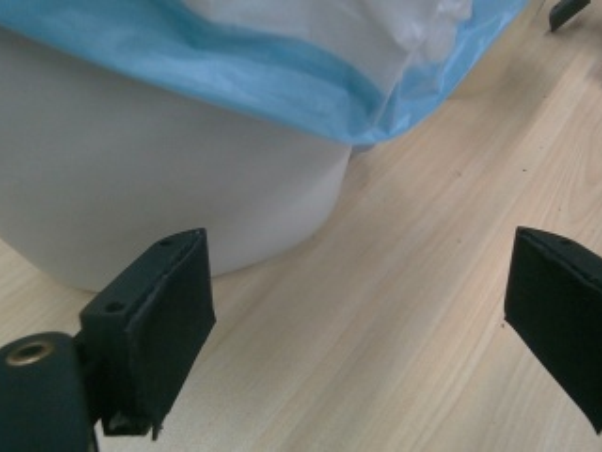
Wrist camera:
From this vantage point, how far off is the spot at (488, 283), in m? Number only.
0.240
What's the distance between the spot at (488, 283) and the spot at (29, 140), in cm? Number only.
23.3
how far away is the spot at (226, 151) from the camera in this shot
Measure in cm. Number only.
15.1
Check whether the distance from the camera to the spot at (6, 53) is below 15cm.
Yes.
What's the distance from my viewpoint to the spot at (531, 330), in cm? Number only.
8.9
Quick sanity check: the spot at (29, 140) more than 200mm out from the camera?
No.
